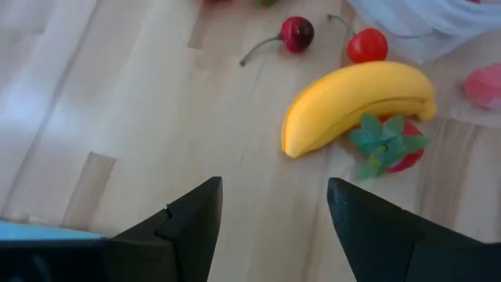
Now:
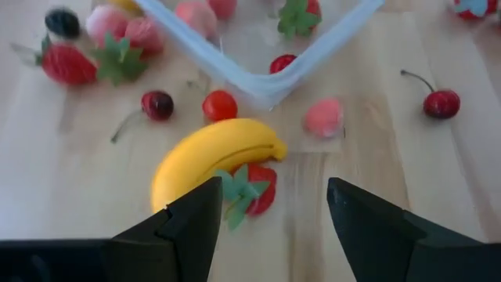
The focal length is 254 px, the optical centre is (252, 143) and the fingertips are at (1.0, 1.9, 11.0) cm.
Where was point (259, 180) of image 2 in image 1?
[414, 135]
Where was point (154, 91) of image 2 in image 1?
[298, 17]
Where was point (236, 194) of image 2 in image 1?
[379, 144]
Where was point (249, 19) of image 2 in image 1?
out of view
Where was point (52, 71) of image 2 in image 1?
out of view
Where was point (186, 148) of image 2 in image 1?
[333, 83]
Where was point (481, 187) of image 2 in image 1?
out of view
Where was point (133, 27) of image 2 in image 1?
out of view
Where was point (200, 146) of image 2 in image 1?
[351, 84]
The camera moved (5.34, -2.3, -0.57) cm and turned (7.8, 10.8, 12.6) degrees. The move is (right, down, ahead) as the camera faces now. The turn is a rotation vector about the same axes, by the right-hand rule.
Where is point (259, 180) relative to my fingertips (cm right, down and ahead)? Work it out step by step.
Match in image 1: (414, 135)
Lens distortion: small
With the camera's turn undone = (414, 135) rotated by (-7.8, -10.8, -12.6) degrees = (352, 142)
Shift in x = 352 - 259 = 93 px
Pixels from centre = 352 - 252 = 100 px
Depth = (focal length · move right - pixels from centre · move ahead) / shift = (254 · 5.34 - 100 · (-0.57)) / 93 = (1356.36 - (-57)) / 93 = 1413.36 / 93 = 15.2 cm
Right of the camera = (x - centre x) · depth / focal length = (259 - 252) · 15.2 / 254 = 0.4 cm
Down from the camera = (y - centre y) · depth / focal length = (180 - 143) · 15.2 / 254 = 2.2 cm
From the fingertips = (right, down, depth) - fingertips = (0.4, 2.2, 15.2) - (1.0, 1.9, 11.0) = (-0.6, 0.3, 4.2) cm
Would the fingertips close on that exact spot? no
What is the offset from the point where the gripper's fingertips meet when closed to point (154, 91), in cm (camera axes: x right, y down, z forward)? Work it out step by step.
Match in image 1: (298, 17)
Lens distortion: small
With the camera's turn undone = (298, 17) rotated by (-7.8, -10.8, -12.6) degrees = (226, 57)
Shift in x = 226 - 154 = 72 px
Pixels from centre = 226 - 252 = -26 px
Depth = (focal length · move right - pixels from centre · move ahead) / shift = (254 · 5.34 - (-26) · (-0.57)) / 72 = (1356.36 - 14.82) / 72 = 1341.54 / 72 = 18.6 cm
Right of the camera = (x - centre x) · depth / focal length = (154 - 252) · 18.6 / 254 = -7.2 cm
Down from the camera = (y - centre y) · depth / focal length = (91 - 143) · 18.6 / 254 = -3.8 cm
From the fingertips = (right, down, depth) - fingertips = (-7.2, -3.8, 18.6) - (1.0, 1.9, 11.0) = (-8.2, -5.7, 7.6) cm
Would the fingertips close on that exact spot? no
